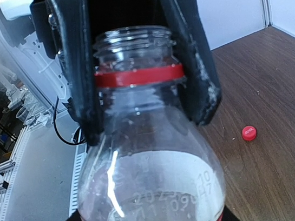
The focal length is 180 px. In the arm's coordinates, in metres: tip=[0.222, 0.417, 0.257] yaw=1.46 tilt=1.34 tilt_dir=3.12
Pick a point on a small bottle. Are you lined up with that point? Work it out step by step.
Small bottle: pixel (151, 180)
Going straight down, the gripper lands at: (151, 196)
Offset right in the picture ≈ 0.016 m
Offset up in the picture ≈ -0.012 m (as if seen from straight overhead; perspective puts the point's pixel above the landing spot)
Picture right, in the arm's axes = (cos(yaw), sin(yaw)) = (cos(1.46), sin(1.46)) = (0.111, 0.994)
Picture up, in the arm's axes = (-sin(yaw), cos(yaw)) = (-0.994, 0.111)
Move = offset right · picture right + offset up · picture up = 0.016 · (0.111, 0.994) + (-0.012) · (-0.994, 0.111) = (0.014, 0.015) m
Target = tip + move = (0.222, 0.417) + (0.014, 0.015) = (0.236, 0.432) m
Distance to move = √(0.014² + 0.015²) = 0.021 m
Lined up (within 0.02 m)? 0.021 ≥ 0.02, so no
